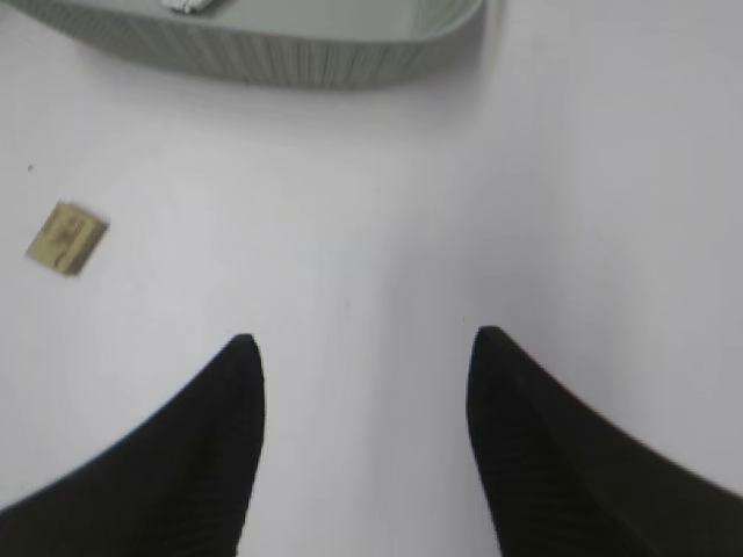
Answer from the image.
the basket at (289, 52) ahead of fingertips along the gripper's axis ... 13.2 centimetres
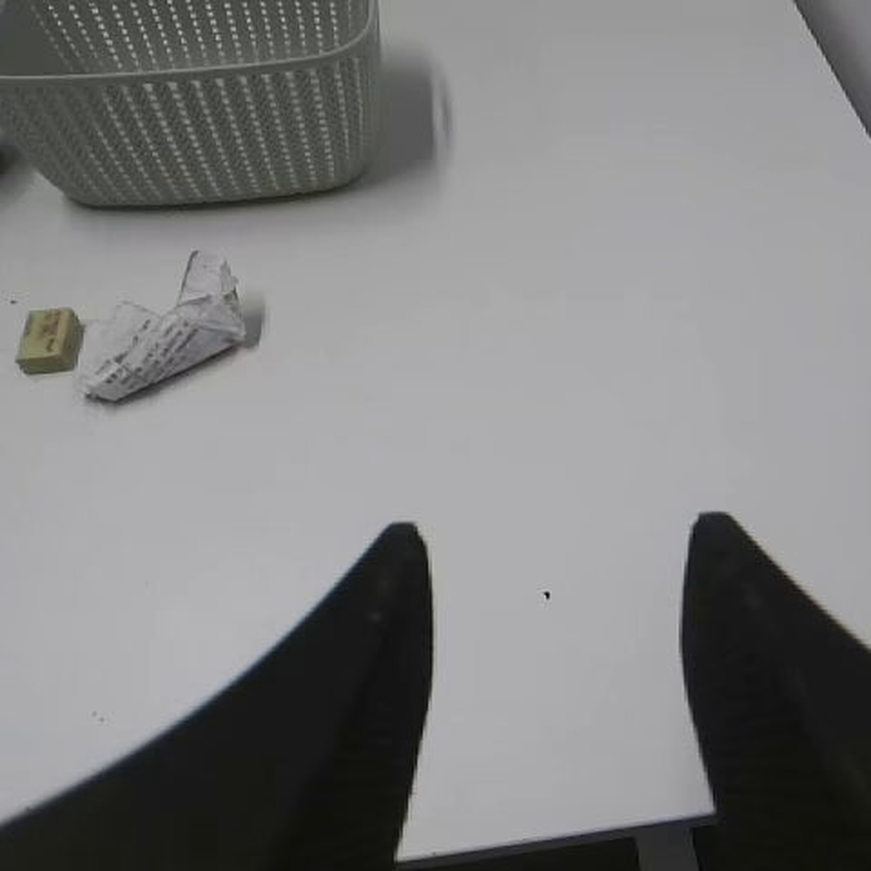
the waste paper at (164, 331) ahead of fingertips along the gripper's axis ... 29.6 centimetres
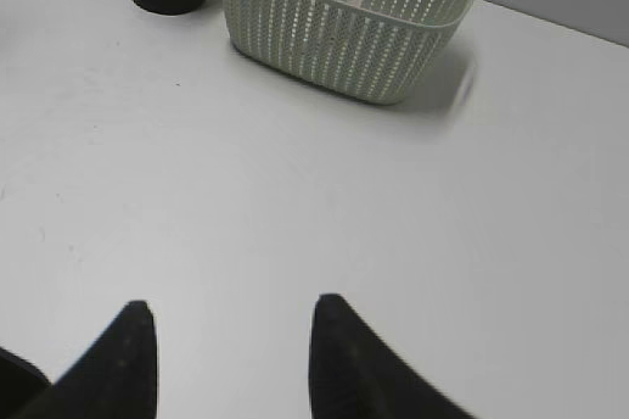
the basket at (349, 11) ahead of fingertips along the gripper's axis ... 37.0 centimetres
